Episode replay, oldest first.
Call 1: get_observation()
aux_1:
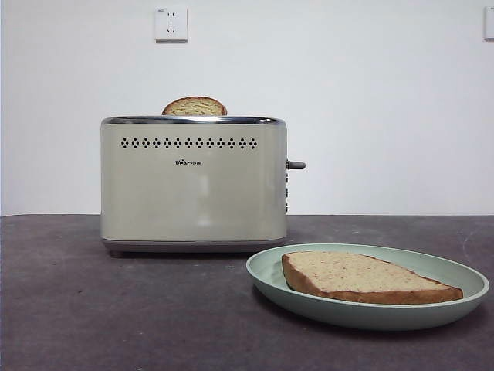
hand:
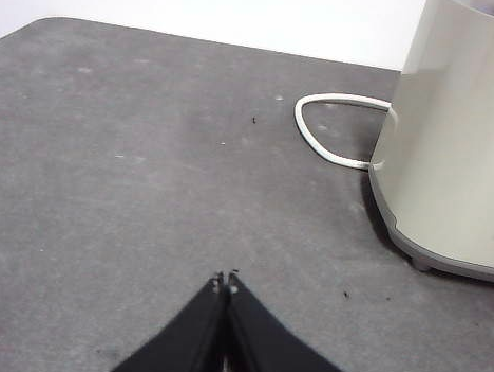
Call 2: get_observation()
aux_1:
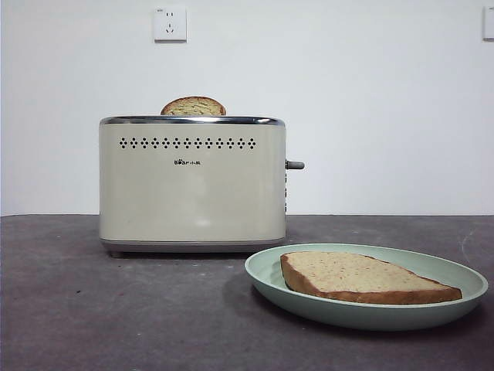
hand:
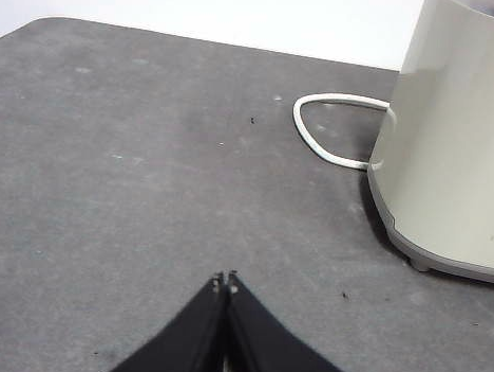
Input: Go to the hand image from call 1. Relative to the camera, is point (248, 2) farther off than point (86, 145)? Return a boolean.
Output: true
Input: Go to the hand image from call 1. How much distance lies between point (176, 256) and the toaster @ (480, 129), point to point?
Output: about 199 mm
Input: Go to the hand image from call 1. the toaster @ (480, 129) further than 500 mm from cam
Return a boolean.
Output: false
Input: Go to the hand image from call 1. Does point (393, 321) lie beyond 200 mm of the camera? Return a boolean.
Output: true
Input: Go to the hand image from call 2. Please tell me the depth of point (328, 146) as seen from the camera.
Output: about 495 mm
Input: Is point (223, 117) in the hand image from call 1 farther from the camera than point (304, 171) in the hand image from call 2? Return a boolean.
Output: true
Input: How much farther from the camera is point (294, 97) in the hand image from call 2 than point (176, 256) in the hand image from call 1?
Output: 280 mm
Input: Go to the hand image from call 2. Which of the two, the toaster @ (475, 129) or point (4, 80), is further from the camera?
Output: point (4, 80)
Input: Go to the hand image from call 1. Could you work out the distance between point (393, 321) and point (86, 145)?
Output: about 284 mm
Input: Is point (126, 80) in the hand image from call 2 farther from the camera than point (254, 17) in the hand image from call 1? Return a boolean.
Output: false
